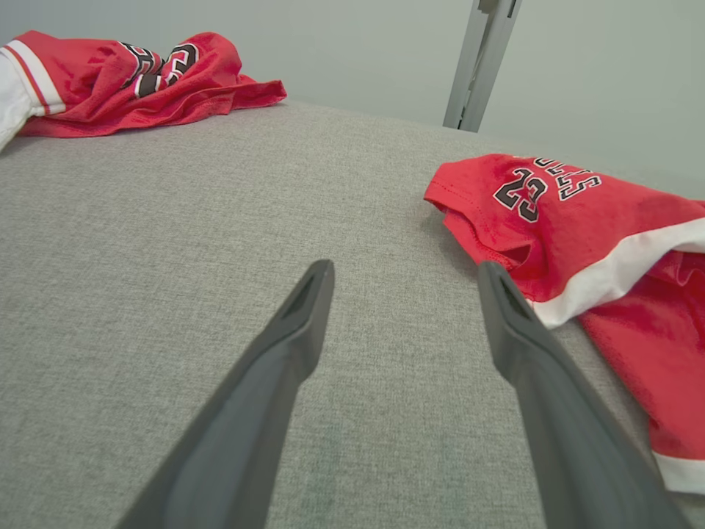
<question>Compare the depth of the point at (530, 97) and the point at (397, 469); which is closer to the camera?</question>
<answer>point at (397, 469)</answer>
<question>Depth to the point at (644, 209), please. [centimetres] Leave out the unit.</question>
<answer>16.8</answer>
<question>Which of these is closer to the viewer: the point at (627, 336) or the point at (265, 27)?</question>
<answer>point at (627, 336)</answer>
